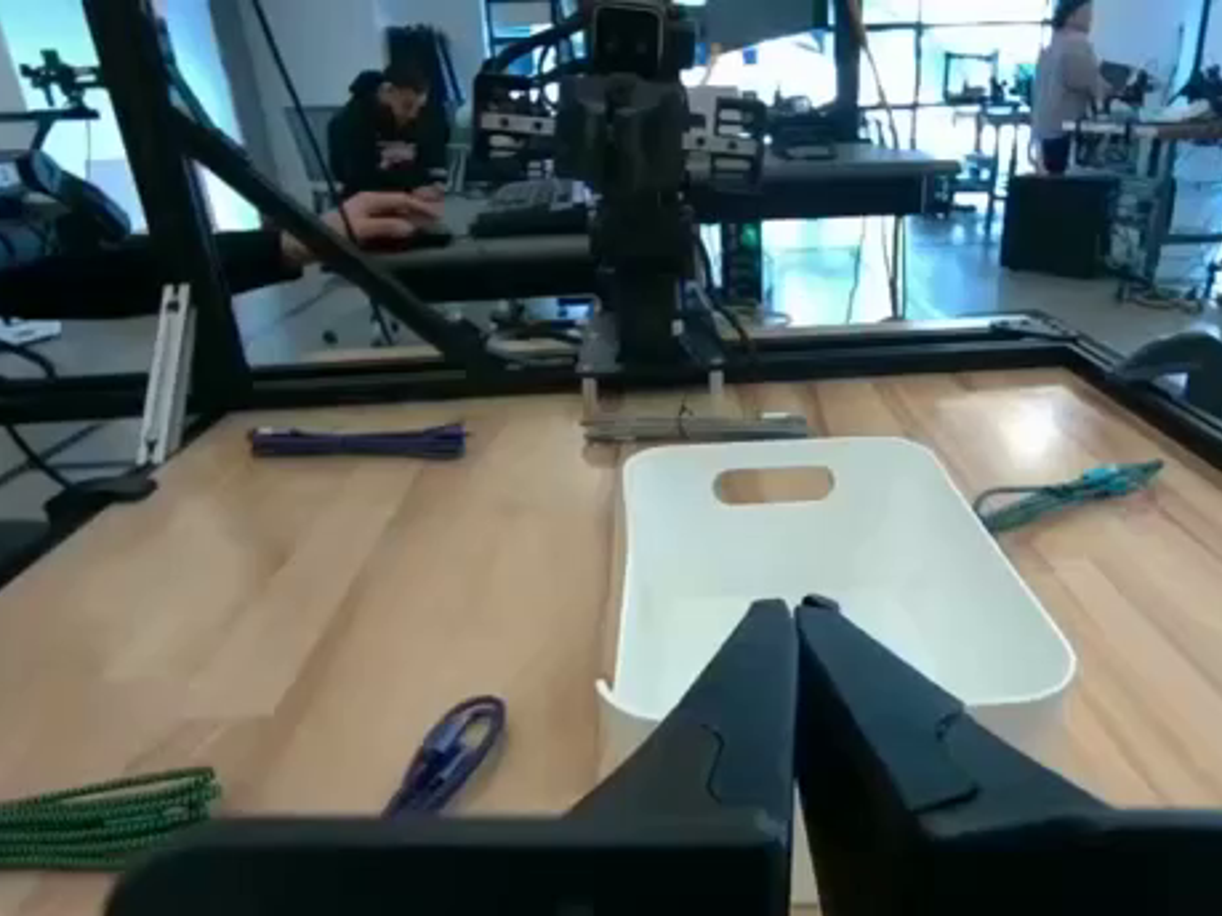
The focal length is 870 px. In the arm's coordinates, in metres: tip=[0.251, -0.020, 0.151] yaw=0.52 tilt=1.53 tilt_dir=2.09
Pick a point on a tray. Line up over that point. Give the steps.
Tray: pixel (829, 576)
Where the gripper would land: below the image
Offset right in the image ~ 0.042 m
Offset up in the image ~ 0.288 m
Image right, in the arm's axes = (cos(yaw), sin(yaw)) = (cos(0.52), sin(0.52)) = (0.868, 0.497)
Image up, in the arm's axes = (-sin(yaw), cos(yaw)) = (-0.497, 0.868)
Move = offset right * image right + offset up * image up = 0.042 * (0.868, 0.497) + 0.288 * (-0.497, 0.868) = (-0.107, 0.271) m
Goal = tip + move = (0.251, -0.020) + (-0.107, 0.271) = (0.144, 0.251) m
Length of the move = sqrt((-0.107)**2 + 0.271**2) = 0.291 m
Already lined up (within 0.02 m)? 0.291 >= 0.02, so no
